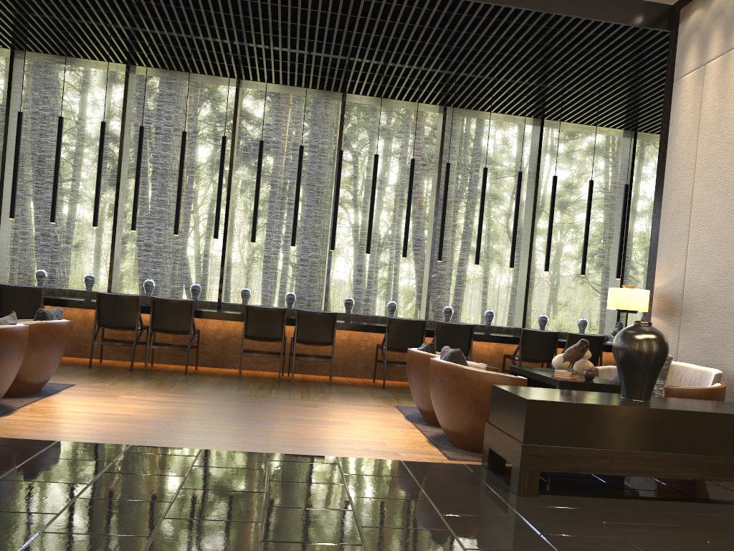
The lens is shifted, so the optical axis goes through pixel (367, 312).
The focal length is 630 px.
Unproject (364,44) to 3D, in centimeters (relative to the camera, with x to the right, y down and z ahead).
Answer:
(-3, -321, 758)

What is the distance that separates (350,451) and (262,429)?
771 millimetres

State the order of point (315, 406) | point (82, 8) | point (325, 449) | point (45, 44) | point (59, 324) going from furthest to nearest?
point (45, 44), point (82, 8), point (315, 406), point (59, 324), point (325, 449)

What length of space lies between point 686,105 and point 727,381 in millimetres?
2652

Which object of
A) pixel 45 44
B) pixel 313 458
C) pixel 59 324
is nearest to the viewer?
pixel 313 458

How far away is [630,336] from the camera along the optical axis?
369cm

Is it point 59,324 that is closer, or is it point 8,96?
point 59,324

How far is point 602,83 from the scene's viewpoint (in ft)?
26.0

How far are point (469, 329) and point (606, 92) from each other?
370cm

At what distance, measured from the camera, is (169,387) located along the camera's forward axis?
5.98 m

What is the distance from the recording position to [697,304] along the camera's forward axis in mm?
5573

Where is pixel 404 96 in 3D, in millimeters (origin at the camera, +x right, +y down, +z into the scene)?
(535, -3077, 9022)

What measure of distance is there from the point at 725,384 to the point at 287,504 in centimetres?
354

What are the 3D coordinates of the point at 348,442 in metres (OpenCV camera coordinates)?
(-0.13, 0.88, 4.32)

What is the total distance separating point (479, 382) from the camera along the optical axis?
4.21m

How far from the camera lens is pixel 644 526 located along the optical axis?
3035 mm

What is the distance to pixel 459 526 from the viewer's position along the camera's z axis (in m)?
2.80

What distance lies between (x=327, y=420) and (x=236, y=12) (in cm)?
473

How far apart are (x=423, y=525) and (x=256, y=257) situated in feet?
64.5

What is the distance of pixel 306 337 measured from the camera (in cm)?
721

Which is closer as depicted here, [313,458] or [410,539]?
[410,539]

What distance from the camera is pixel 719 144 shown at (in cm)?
547

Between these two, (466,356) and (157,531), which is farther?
(466,356)
